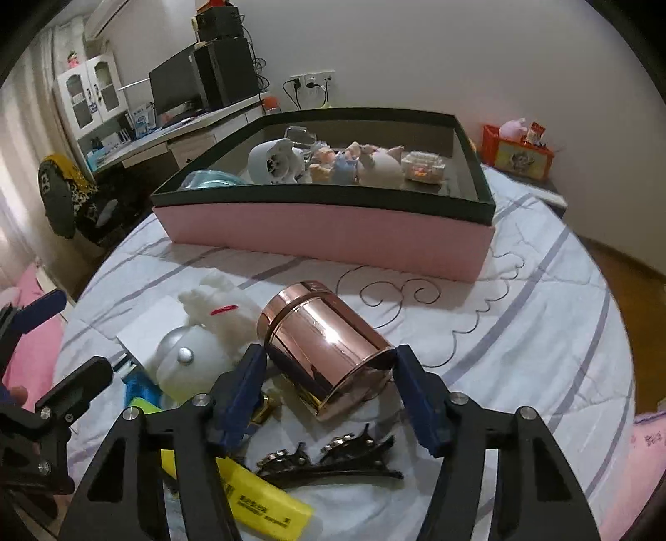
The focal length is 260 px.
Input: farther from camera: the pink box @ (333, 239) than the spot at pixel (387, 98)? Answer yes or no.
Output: No
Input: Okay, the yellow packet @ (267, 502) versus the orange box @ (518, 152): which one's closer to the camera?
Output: The yellow packet is closer.
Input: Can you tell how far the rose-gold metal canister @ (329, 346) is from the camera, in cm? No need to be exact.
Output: Estimated at 10 cm.
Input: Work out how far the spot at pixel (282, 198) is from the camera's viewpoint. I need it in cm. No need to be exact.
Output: About 15 cm from the camera.
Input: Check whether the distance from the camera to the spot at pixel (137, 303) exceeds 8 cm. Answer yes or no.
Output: Yes
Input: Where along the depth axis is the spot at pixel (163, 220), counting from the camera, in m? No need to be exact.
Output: I'd say 0.21 m.
